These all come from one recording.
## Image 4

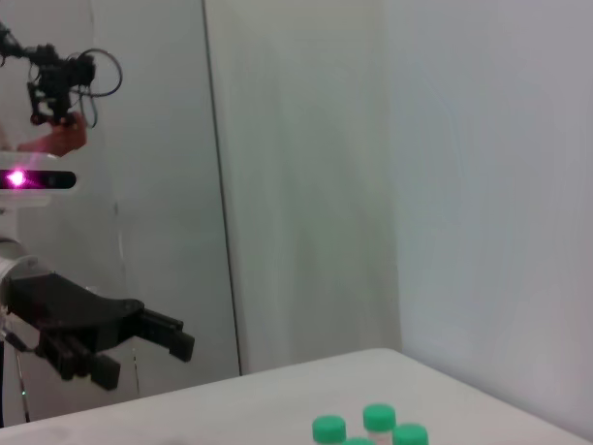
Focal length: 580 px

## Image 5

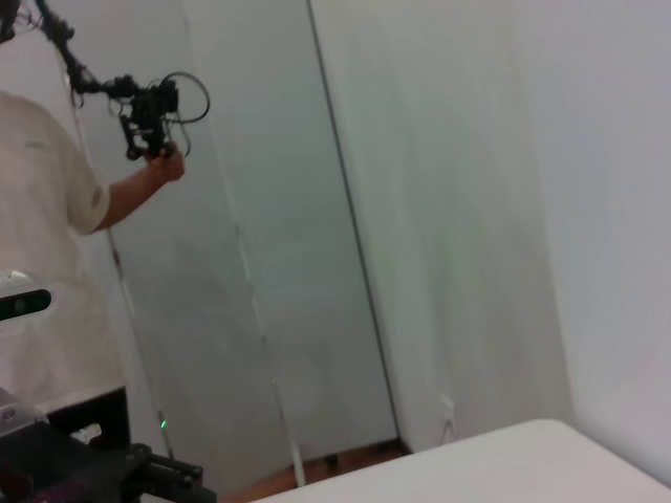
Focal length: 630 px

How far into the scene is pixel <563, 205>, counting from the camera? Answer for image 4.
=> Roughly 584 mm.
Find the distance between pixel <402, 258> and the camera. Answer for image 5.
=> Roughly 1537 mm.
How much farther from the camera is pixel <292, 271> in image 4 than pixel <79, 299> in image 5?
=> 319 mm.
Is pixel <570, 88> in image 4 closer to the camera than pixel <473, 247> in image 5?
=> Yes.
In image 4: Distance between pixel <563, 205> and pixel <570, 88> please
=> Roughly 112 mm.
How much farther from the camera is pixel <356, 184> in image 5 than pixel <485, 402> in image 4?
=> 1079 mm.
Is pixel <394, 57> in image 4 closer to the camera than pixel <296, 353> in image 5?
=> Yes.
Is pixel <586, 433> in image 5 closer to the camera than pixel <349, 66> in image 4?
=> Yes.
